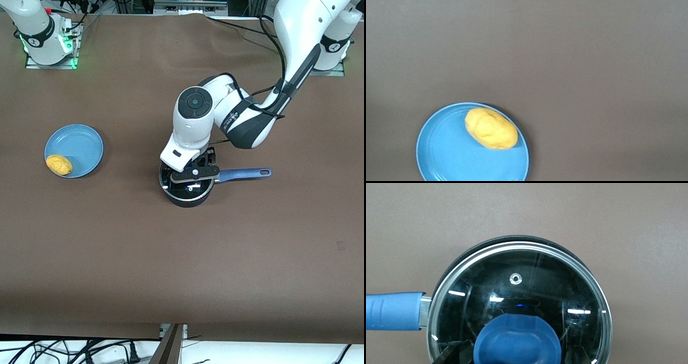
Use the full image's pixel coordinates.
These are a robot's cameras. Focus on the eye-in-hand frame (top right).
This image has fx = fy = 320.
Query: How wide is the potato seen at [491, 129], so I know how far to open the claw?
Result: Approx. 0.056 m.
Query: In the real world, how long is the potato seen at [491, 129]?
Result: Approx. 0.091 m.
